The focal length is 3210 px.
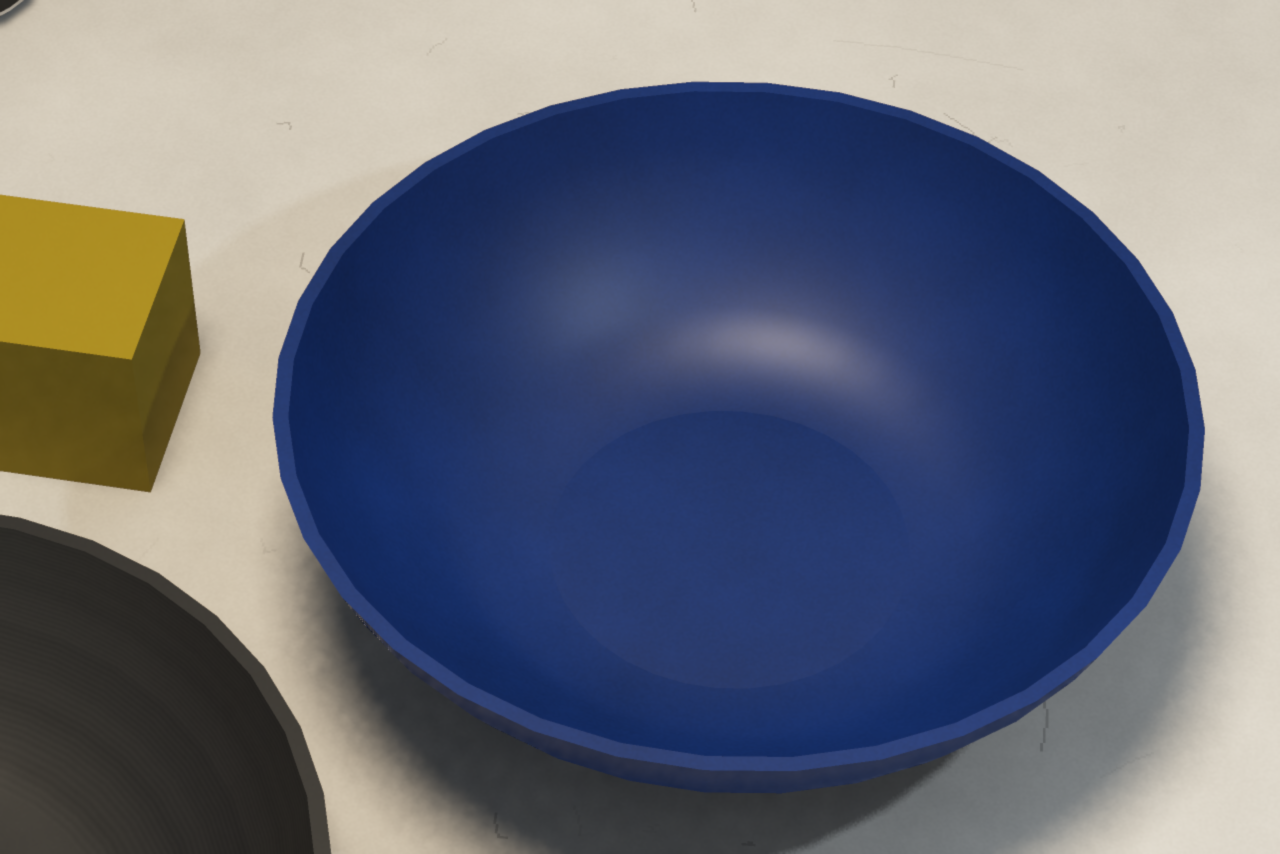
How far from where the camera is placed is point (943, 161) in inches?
26.03

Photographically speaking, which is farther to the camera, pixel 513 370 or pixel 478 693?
pixel 513 370

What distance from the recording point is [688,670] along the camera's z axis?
2.039ft

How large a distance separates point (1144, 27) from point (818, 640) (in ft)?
0.676

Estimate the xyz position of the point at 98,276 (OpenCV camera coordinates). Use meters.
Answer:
(-0.108, -0.030, 0.640)

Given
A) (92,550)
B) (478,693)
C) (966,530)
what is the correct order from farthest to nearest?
(966,530), (92,550), (478,693)

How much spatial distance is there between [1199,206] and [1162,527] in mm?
142

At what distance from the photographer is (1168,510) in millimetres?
598

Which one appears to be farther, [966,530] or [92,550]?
[966,530]

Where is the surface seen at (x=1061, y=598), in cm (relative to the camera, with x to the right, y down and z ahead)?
(8.1, 3.3, 61.5)

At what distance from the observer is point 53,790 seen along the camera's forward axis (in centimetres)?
59.7

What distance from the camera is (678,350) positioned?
26.52 inches

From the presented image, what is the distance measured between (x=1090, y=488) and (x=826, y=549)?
5.4 cm

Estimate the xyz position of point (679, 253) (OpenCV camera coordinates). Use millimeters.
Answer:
(8, -37, 676)

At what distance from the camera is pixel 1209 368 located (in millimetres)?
683

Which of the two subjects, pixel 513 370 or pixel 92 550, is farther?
pixel 513 370

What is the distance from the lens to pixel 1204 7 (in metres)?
0.762

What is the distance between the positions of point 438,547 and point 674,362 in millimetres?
73

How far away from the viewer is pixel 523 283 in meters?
0.666

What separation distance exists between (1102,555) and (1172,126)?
0.155m

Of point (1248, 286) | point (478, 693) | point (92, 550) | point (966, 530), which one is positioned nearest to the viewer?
point (478, 693)

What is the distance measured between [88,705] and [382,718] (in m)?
0.056

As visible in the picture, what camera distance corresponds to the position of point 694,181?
67.4 centimetres
